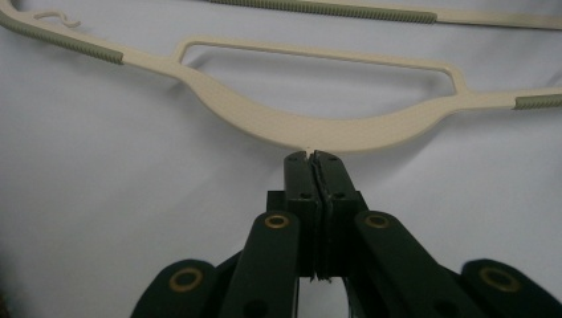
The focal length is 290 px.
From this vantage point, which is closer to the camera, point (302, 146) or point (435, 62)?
point (302, 146)

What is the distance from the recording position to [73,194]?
13.7 centimetres

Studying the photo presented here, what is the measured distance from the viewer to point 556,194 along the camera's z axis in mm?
140

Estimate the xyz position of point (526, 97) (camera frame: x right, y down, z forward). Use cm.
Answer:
(12.3, -3.0, 14.2)

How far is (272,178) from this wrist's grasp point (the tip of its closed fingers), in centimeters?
3.0

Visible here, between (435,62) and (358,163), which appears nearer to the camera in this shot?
(358,163)

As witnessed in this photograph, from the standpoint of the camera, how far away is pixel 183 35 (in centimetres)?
17.6

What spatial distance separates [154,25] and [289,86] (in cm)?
9.6

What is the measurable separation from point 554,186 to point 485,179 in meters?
0.034

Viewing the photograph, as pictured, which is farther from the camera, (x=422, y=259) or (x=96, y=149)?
(x=96, y=149)

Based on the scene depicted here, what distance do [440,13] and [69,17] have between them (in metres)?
0.237

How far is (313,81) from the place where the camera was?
0.539ft

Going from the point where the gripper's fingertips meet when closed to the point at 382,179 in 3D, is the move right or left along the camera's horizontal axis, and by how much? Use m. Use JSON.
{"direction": "right", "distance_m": 0.040}

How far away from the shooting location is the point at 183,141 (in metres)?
0.149

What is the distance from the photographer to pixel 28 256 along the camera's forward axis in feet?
0.414

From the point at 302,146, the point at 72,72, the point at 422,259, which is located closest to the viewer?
the point at 422,259

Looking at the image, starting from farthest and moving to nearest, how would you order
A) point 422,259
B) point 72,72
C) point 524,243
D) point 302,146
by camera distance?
point 72,72
point 524,243
point 302,146
point 422,259

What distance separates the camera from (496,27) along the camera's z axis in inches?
7.17

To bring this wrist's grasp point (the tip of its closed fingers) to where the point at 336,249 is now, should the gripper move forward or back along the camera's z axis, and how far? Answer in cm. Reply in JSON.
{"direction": "back", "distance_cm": 3.6}

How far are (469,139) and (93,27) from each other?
0.756ft

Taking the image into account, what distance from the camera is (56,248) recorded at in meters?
0.128

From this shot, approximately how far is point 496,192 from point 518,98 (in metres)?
0.048

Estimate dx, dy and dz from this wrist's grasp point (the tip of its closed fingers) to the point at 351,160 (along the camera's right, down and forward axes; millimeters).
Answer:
(25, -5, 28)

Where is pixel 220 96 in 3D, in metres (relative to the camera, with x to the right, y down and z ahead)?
(-0.024, -0.026, 0.118)

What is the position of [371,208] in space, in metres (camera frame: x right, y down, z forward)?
(0.044, 0.024, 0.136)

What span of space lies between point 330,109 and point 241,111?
64mm

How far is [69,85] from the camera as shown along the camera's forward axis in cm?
16.1
